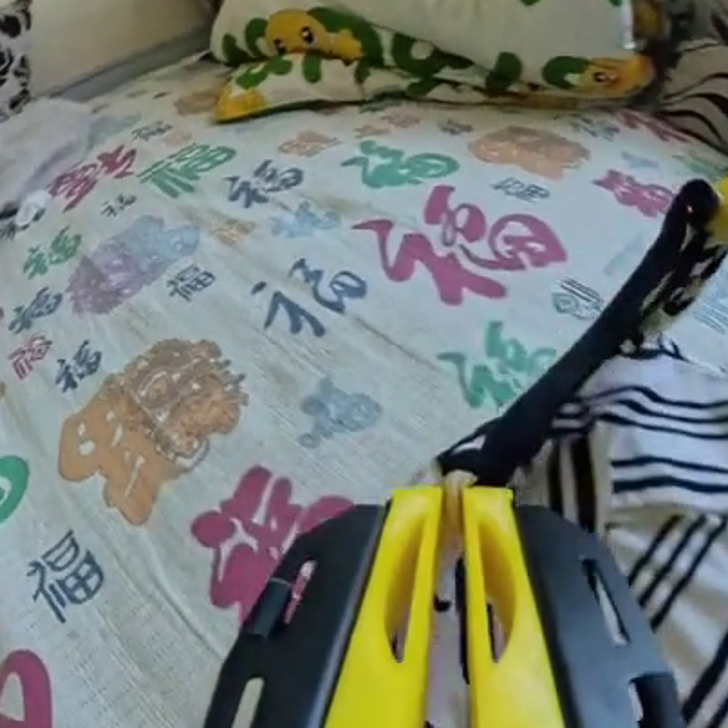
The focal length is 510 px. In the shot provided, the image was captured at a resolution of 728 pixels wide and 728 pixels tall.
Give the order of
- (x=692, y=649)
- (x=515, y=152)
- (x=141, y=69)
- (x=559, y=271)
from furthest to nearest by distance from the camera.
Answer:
1. (x=141, y=69)
2. (x=515, y=152)
3. (x=559, y=271)
4. (x=692, y=649)

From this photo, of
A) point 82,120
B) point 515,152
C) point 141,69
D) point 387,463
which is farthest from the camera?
point 141,69

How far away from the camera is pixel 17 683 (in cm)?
27.7

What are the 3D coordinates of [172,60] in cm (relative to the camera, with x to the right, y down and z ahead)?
(-54.0, -84.8, 125.7)

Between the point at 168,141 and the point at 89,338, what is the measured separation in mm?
485

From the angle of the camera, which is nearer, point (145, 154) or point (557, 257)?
point (557, 257)

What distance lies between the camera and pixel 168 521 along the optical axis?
14.22 inches

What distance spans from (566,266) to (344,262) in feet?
0.76

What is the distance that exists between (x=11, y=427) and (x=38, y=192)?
53.4cm

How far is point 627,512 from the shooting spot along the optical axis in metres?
0.31

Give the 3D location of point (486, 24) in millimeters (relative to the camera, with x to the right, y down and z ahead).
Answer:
(172, -563, 730)

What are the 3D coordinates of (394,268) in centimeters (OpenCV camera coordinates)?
(3.0, -9.9, 52.2)

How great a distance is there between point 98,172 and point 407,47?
22.34 inches

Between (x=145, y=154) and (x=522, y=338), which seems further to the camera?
(x=145, y=154)

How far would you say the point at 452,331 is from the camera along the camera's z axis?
44.9 centimetres

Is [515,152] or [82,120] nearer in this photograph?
[515,152]

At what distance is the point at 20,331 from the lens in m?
0.56

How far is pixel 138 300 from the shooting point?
549mm

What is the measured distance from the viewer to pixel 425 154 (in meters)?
0.70

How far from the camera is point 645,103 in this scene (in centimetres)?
87.0

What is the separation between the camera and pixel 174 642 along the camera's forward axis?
0.30m

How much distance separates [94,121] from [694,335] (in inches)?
43.75

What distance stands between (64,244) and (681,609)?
0.84 metres
